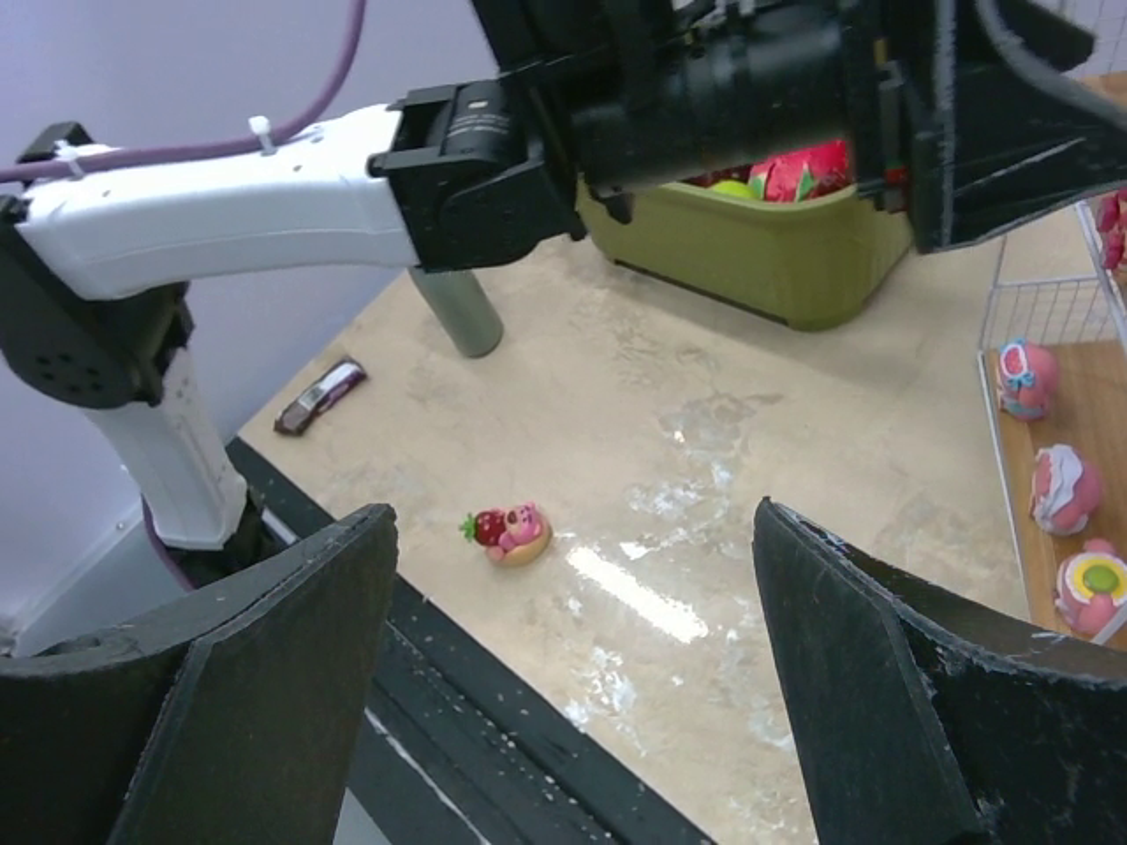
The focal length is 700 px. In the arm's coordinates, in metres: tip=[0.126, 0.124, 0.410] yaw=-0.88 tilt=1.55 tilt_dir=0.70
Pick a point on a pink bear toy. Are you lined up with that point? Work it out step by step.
Pink bear toy: at (1066, 497)
Going straight down, the gripper lands at: (777, 827)
Offset right in the picture ≈ 0.219 m
Offset up in the picture ≈ 0.166 m
Picture right, in the arm's axes = (cos(yaw), sin(yaw)) = (cos(-0.88), sin(-0.88)) = (0.637, -0.771)
Picture up, in the arm's axes = (-sin(yaw), cos(yaw)) = (0.771, 0.637)
Move = offset right × picture right + offset up × picture up = 0.219 × (0.637, -0.771) + 0.166 × (0.771, 0.637) = (0.267, -0.063) m
Target = tip + move = (0.126, 0.124) + (0.267, -0.063) = (0.393, 0.061) m
Length of the move = √(0.267² + (-0.063)²) = 0.274 m
Lined up (within 0.02 m)? 0.274 ≥ 0.02, so no
